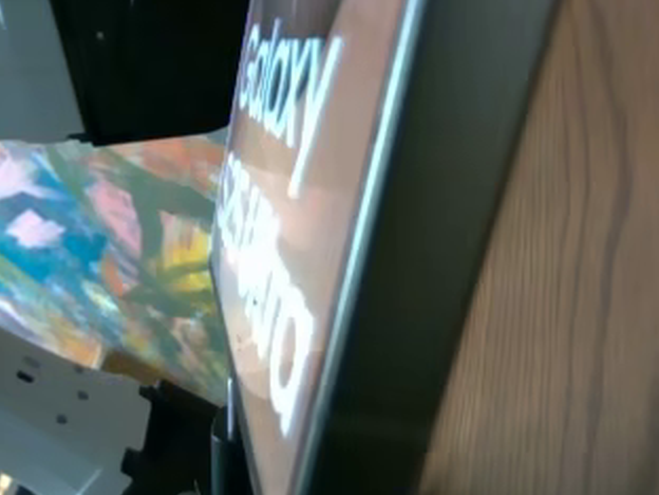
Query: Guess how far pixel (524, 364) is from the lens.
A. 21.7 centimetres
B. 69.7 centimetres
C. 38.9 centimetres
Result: C
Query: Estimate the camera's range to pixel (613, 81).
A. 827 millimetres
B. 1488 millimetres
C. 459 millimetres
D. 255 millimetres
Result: C
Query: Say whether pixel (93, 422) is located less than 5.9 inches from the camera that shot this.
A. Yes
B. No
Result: B
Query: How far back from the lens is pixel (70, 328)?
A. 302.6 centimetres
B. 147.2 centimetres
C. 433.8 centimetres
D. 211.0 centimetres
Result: B
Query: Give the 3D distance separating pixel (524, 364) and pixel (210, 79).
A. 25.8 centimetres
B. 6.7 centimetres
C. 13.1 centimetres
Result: A
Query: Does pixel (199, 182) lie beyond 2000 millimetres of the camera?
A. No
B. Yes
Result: A
